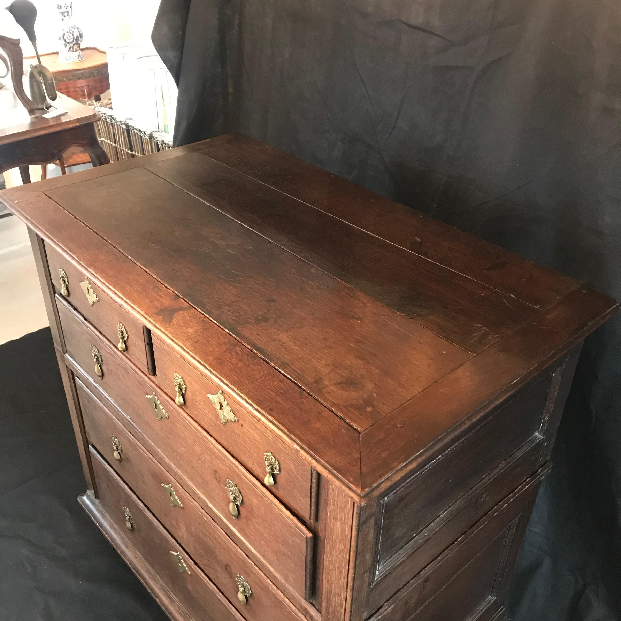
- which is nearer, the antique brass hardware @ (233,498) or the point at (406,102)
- The antique brass hardware @ (233,498) is nearer.
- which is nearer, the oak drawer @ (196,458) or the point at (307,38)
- The oak drawer @ (196,458) is nearer.
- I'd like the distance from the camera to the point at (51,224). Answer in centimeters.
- Around 165.9 centimeters.
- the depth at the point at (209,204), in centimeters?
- Approximately 174.5 centimeters.
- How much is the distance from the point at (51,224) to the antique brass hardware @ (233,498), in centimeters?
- Estimated: 57.9 centimeters.
